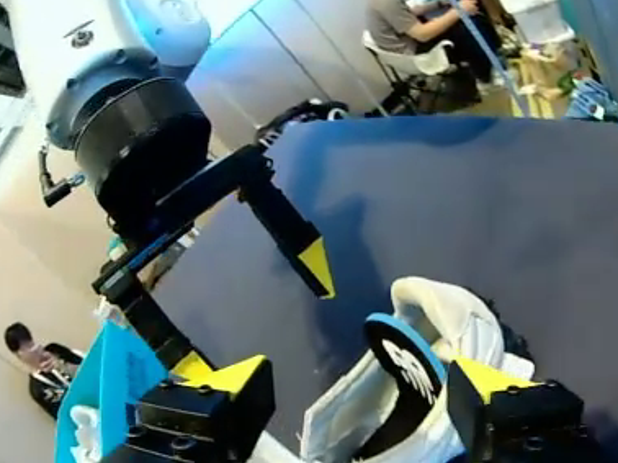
### How far back from the lens is pixel <399, 285>? A rough figure will do. Tell me briefly.
Around 19 cm.

### How far back from the lens is pixel <393, 404>? A rough figure will do. Tell me briefly.
Around 23 cm.

### How far back from the lens is pixel <213, 143>? A rough figure will do. Tell me briefly.
Around 213 cm.

### How far back from the lens is pixel <474, 156>? A rough figure will do. Tell me briefly.
Around 39 cm.

### How far back from the lens is pixel <479, 103>? A rough figure will do. Tell me briefly.
Around 174 cm.

### How far back from the lens is pixel <308, 300>? A rough figure will do. Tell me briefly.
Around 44 cm.

